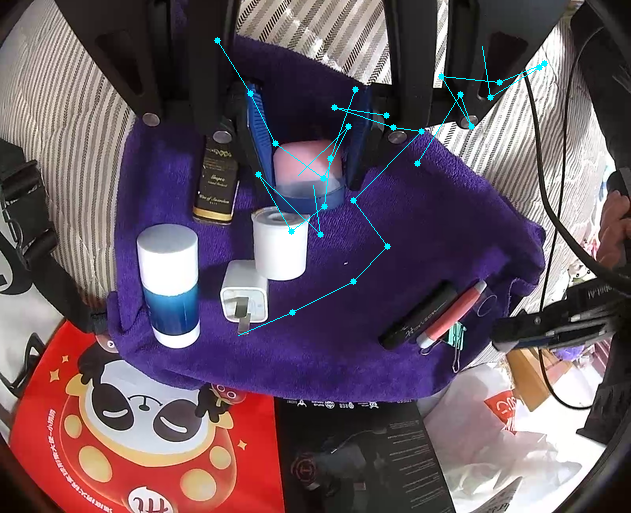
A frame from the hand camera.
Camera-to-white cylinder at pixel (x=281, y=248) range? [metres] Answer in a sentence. The white cylinder at pixel (x=281, y=248) appears at a camera distance of 0.115 m.
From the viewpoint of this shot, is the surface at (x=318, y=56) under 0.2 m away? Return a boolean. true
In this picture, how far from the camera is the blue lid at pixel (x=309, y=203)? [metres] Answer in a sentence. From the viewpoint of this photo, the blue lid at pixel (x=309, y=203) is 0.114 m away.
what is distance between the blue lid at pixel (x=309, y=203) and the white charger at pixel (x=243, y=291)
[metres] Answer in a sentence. The distance of the blue lid at pixel (x=309, y=203) from the white charger at pixel (x=243, y=291) is about 0.057 m.
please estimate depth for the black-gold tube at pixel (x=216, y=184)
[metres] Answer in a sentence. The black-gold tube at pixel (x=216, y=184) appears at a camera distance of 0.114 m.
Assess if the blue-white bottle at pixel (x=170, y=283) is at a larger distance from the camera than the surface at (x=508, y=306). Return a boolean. false
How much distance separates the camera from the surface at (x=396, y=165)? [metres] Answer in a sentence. The camera is separated from the surface at (x=396, y=165) by 0.130 m.
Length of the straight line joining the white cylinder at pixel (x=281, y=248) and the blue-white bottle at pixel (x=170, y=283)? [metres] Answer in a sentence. The segment joining the white cylinder at pixel (x=281, y=248) and the blue-white bottle at pixel (x=170, y=283) has a length of 0.061 m.
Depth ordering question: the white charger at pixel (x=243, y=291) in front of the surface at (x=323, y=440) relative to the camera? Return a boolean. true
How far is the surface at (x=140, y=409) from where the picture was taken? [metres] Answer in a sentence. The surface at (x=140, y=409) is at a depth of 0.118 m.
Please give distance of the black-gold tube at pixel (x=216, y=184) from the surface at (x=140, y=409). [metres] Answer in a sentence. Taking depth into account, the black-gold tube at pixel (x=216, y=184) and the surface at (x=140, y=409) are 0.177 m apart.
